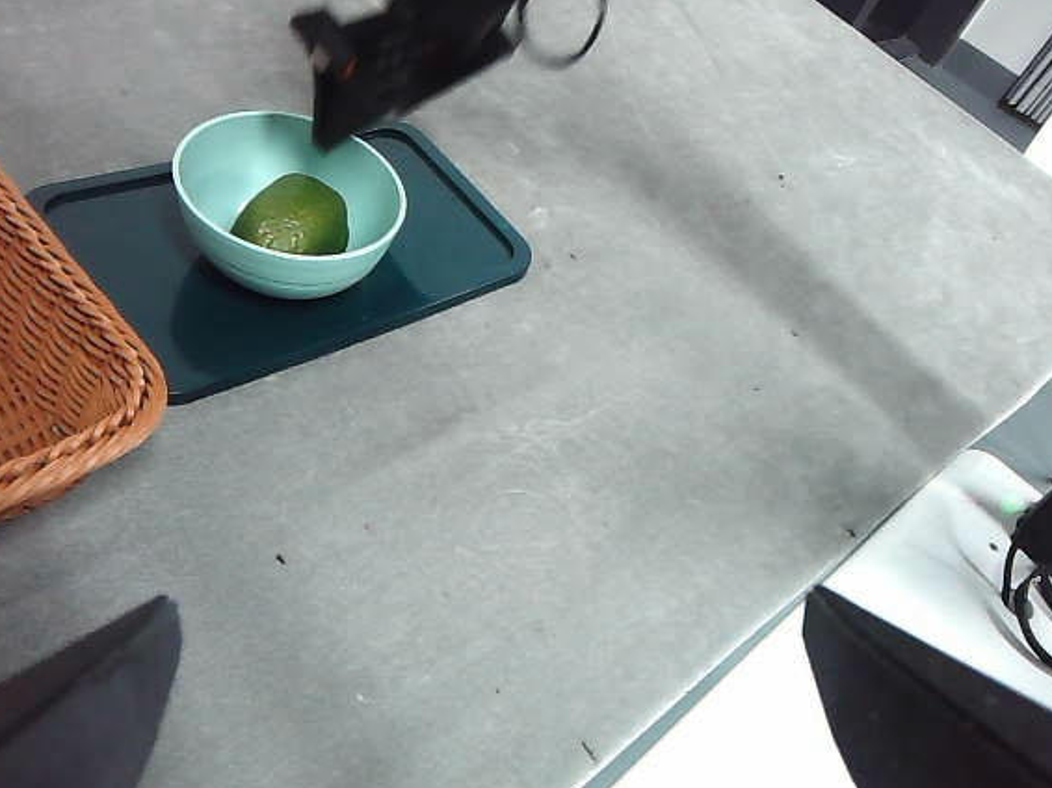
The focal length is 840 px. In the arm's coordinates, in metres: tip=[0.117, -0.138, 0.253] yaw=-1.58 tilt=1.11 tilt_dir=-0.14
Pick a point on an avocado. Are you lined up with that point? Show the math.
Avocado: at (294, 212)
Spot straight below the gripper: below the picture
Offset right in the picture ≈ -0.066 m
Offset up in the picture ≈ 0.327 m
Picture right, in the arm's axes = (cos(yaw), sin(yaw)) = (cos(-1.58), sin(-1.58)) = (-0.009, -1.000)
Picture up, in the arm's axes = (-sin(yaw), cos(yaw)) = (1.000, -0.009)
Move = offset right × picture right + offset up × picture up = -0.066 × (-0.009, -1.000) + 0.327 × (1.000, -0.009) = (0.328, 0.063) m
Target = tip + move = (0.117, -0.138) + (0.328, 0.063) = (0.445, -0.075) m
Distance to move = √(0.328² + 0.063²) = 0.334 m
Lined up (within 0.02 m)? 0.334 ≥ 0.02, so no
